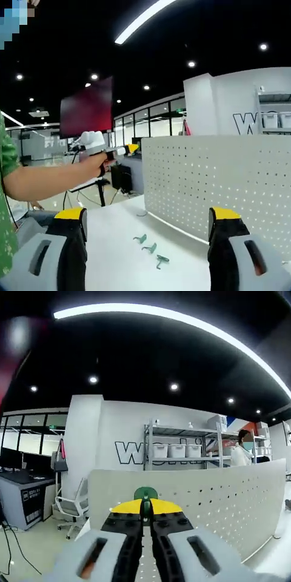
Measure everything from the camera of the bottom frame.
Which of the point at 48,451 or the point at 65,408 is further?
the point at 65,408

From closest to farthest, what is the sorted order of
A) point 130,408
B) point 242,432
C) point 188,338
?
point 242,432 → point 188,338 → point 130,408

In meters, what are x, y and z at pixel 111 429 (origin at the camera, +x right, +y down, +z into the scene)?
(-0.731, -0.151, 2.670)

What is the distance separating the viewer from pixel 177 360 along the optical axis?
85.91 inches

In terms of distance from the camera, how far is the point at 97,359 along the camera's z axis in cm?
214.7

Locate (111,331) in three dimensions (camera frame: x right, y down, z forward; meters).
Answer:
(-0.569, -1.792, 1.571)

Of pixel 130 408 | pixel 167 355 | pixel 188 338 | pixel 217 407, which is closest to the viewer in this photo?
pixel 188 338

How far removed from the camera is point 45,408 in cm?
289.9

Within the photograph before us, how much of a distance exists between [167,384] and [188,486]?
2949mm

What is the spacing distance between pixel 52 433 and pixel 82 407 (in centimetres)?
139.5

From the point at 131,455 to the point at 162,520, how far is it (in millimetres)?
2589

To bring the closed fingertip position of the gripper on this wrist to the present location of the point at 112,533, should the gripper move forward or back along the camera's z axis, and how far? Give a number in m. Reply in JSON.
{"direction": "back", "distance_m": 0.071}

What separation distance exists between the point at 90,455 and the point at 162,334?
2.53m

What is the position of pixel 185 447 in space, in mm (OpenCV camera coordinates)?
(722, 190, 2248)

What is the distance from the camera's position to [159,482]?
0.634ft

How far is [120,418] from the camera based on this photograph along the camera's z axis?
2775mm

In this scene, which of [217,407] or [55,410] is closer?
[55,410]

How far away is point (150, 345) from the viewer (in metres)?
1.91

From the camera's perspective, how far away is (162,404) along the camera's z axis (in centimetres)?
306.4

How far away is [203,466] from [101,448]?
235.3cm

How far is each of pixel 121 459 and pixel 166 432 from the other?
1061mm

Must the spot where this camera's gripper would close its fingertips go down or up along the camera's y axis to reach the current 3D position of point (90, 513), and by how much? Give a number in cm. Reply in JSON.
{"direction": "down", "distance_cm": 7.0}

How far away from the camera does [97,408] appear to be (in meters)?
2.44

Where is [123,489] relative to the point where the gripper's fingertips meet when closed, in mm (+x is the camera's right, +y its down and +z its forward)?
(-29, 28, 59)

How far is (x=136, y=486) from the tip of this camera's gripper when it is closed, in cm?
6.8

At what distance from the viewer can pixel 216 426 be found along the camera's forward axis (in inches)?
96.44

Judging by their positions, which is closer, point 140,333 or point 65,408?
point 140,333
